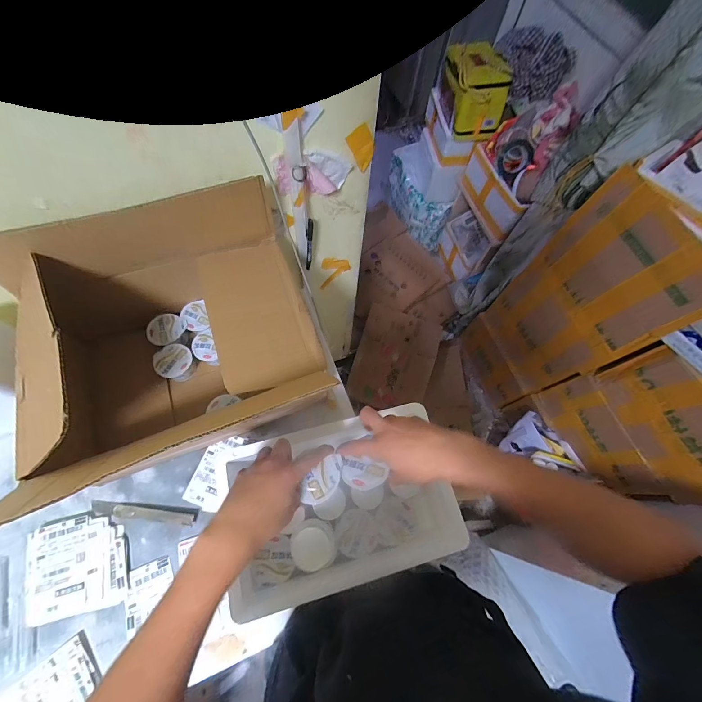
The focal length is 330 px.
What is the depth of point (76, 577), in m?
0.518
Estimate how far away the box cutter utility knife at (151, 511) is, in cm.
56.2
